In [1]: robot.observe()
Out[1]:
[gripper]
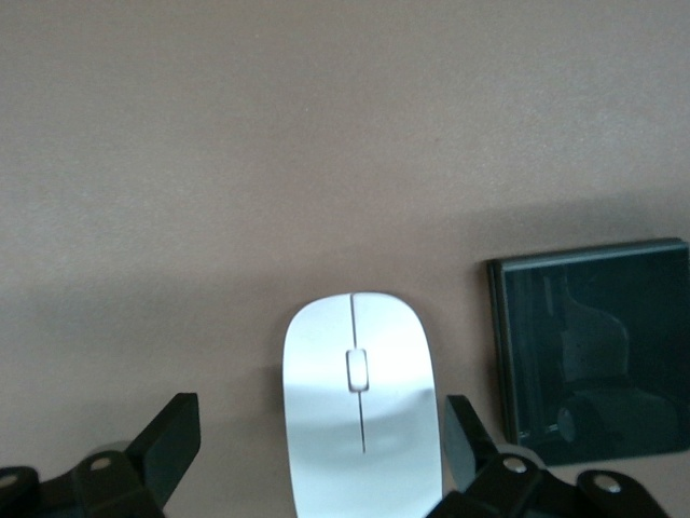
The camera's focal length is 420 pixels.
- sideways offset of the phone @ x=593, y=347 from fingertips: 10.5 centimetres to the right
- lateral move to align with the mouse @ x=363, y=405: 1.6 centimetres to the right
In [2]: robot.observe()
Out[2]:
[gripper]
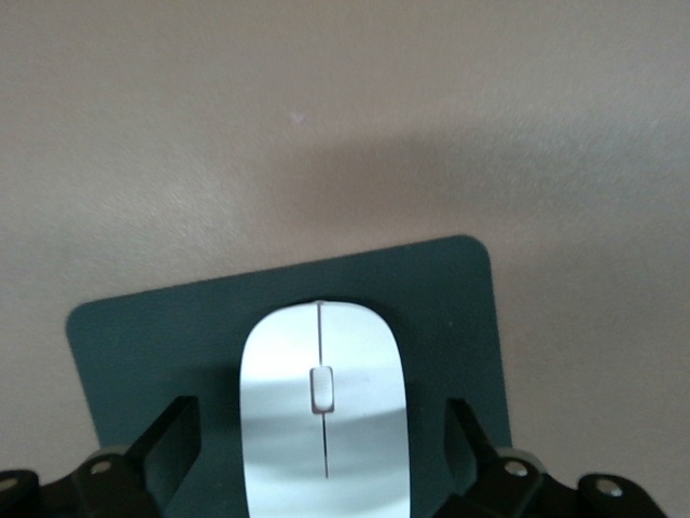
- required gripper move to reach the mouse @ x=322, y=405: 0.2 centimetres to the right; 1.8 centimetres up; 2.7 centimetres back
